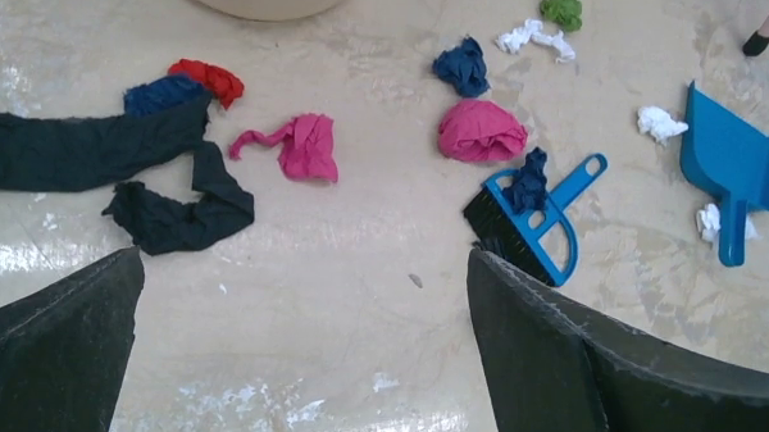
<question>Cropping steadily from the right border, which object starts losing pixels first: the pink wad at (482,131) or the dustpan? Return JSON.</question>
<answer>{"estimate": "the dustpan"}</answer>
<question>Which piece, left or right, would the pink wad land in if the picture were sliced top to bottom at a point between the dustpan and the pink wad? Return JSON.</question>
<answer>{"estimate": "left"}</answer>
